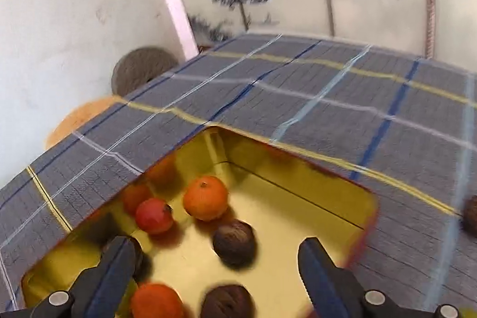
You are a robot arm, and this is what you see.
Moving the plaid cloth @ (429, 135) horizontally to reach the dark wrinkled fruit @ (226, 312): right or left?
Left
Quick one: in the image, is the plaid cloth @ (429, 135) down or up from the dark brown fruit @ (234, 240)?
Up
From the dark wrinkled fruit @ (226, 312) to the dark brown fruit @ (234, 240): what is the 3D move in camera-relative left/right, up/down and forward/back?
7 mm right, then 40 mm up, then 40 mm forward
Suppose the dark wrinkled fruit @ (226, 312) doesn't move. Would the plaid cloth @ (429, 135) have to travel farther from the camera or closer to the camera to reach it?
Closer
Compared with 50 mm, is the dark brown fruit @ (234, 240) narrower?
Yes
